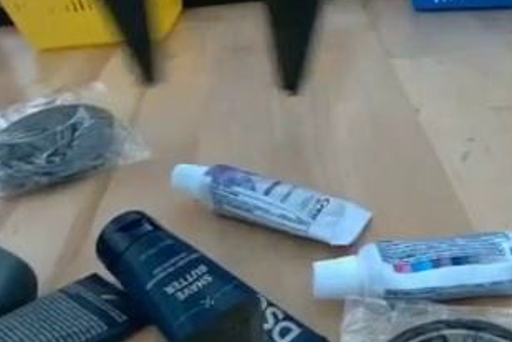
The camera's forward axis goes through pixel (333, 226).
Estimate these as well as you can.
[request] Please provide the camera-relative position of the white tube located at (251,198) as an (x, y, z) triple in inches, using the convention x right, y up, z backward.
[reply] [-1.6, 0.6, -10.2]
